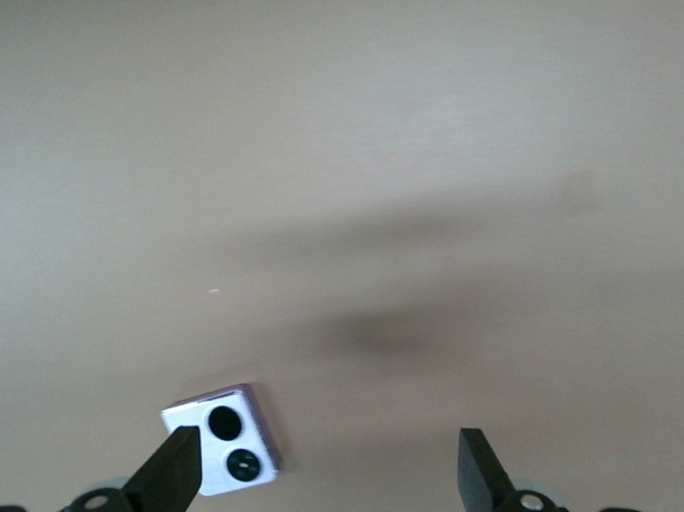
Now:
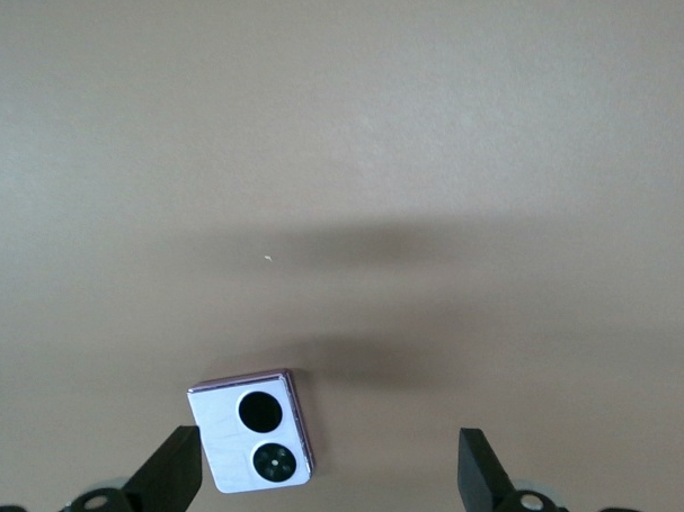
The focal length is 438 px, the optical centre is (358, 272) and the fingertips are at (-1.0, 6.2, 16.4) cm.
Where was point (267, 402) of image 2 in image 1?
[230, 414]
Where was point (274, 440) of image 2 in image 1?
[240, 446]
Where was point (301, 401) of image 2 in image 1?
[263, 409]
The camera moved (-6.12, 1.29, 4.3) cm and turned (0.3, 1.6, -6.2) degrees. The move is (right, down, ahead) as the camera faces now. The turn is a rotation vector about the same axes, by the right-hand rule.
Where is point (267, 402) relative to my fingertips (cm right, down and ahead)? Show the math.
Match in image 1: (230, 414)
Lens distortion: small
Without the rotation = (230, 414) rotated by (-0.3, -1.6, 6.2) degrees = (201, 402)
Shift in x = 201 - 267 = -66 px
Pixels from centre = 201 - 358 = -157 px
Depth = (focal length * move right - pixels from centre * move ahead) / shift = (438 * (-6.12) - (-157) * 4.3) / (-66) = (-2680.56 - (-675.1)) / (-66) = -2005.46 / (-66) = 30.4 cm
Right of the camera = (x - centre x) * depth / focal length = (267 - 358) * 30.4 / 438 = -6.3 cm
Down from the camera = (y - centre y) * depth / focal length = (402 - 272) * 30.4 / 438 = 9.0 cm
From the fingertips = (right, down, depth) - fingertips = (-6.3, 9.0, 30.4) - (-1.0, 6.2, 16.4) = (-5.3, 2.8, 14.0) cm
Between the fingers? no
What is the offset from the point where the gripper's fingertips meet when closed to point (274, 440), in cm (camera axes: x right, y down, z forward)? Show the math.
Match in image 1: (240, 446)
Lens distortion: small
Without the rotation = (240, 446) rotated by (-0.3, -1.6, 6.2) degrees = (208, 436)
Shift in x = 208 - 274 = -66 px
Pixels from centre = 208 - 358 = -150 px
Depth = (focal length * move right - pixels from centre * move ahead) / shift = (438 * (-6.12) - (-150) * 4.3) / (-66) = (-2680.56 - (-645)) / (-66) = -2035.56 / (-66) = 30.8 cm
Right of the camera = (x - centre x) * depth / focal length = (274 - 358) * 30.8 / 438 = -5.9 cm
Down from the camera = (y - centre y) * depth / focal length = (440 - 272) * 30.8 / 438 = 11.8 cm
From the fingertips = (right, down, depth) - fingertips = (-5.9, 11.8, 30.8) - (-1.0, 6.2, 16.4) = (-4.9, 5.6, 14.4) cm
Between the fingers? no
